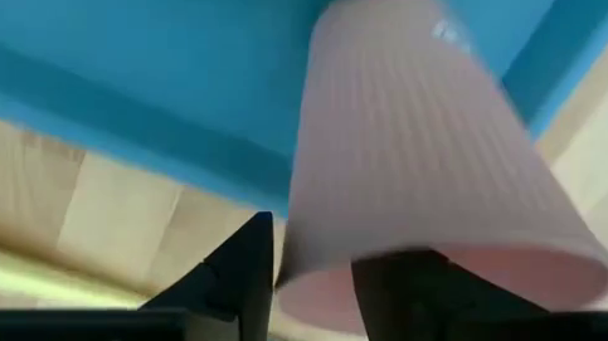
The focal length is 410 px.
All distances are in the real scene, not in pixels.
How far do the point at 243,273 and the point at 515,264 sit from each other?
0.249ft

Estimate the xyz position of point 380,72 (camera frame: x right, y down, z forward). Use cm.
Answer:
(2.2, -2.8, 11.8)

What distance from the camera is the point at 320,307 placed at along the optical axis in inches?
4.48

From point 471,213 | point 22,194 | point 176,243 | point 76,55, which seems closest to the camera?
point 471,213

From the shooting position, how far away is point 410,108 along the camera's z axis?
4.13 inches

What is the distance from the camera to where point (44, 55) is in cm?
15.9

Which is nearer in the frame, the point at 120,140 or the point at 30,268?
the point at 120,140

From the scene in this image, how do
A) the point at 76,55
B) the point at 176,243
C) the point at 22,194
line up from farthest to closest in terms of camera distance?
the point at 176,243
the point at 22,194
the point at 76,55

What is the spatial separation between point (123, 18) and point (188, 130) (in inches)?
2.18

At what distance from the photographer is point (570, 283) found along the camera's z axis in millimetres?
104

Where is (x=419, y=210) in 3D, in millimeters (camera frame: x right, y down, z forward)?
(23, 8, 84)

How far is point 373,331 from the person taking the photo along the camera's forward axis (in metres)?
0.090

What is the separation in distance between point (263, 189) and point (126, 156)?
0.215 ft

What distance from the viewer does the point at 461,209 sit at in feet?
0.273

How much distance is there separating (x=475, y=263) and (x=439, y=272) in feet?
0.146

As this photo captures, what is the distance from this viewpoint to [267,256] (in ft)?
0.273

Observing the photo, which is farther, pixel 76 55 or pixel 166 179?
pixel 166 179

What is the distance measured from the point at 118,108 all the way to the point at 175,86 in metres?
0.027

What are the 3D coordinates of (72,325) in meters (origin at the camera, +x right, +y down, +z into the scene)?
(-0.020, 0.013, 0.034)

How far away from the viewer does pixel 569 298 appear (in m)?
0.106

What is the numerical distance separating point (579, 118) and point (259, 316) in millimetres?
242

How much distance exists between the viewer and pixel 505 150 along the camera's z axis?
98 millimetres

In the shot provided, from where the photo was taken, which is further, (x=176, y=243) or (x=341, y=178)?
(x=176, y=243)
